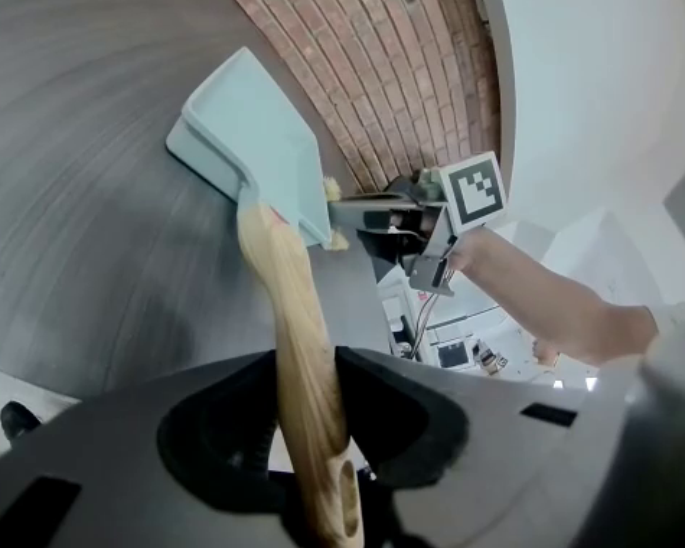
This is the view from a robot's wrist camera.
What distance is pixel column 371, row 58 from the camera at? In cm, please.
49 cm
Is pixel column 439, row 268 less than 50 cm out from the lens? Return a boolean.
true
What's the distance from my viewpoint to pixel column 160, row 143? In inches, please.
3 in
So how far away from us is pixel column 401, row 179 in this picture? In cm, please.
77 cm
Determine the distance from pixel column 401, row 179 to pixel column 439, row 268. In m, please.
0.63 m
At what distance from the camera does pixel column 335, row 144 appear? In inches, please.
27 in
